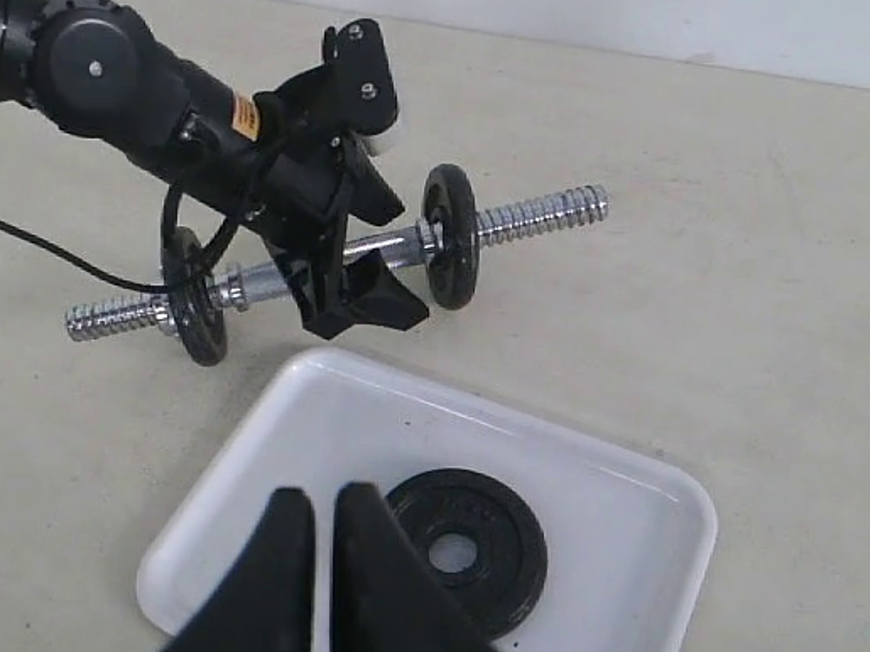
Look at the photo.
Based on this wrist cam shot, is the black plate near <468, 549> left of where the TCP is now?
no
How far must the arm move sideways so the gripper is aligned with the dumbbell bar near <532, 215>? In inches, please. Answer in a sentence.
The horizontal offset in the image from the tool tip to the dumbbell bar near <532, 215> is 5.3 in right.
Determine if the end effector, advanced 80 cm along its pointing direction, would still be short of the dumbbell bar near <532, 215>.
no
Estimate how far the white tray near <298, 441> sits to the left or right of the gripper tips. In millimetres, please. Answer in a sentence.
Measured left/right from the fingertips, the white tray near <298, 441> sits 12 mm left.
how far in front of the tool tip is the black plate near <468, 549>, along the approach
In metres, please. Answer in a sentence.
Looking down the gripper's axis, the fingertips are behind the black plate near <468, 549> by 0.264 m.
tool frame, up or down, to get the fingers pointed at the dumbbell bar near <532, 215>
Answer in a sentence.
For pointing at the dumbbell bar near <532, 215>, the required vertical shift in the gripper's frame is down.
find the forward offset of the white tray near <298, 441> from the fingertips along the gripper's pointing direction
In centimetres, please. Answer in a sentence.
Looking down the gripper's axis, the fingertips are behind the white tray near <298, 441> by 34.6 cm.
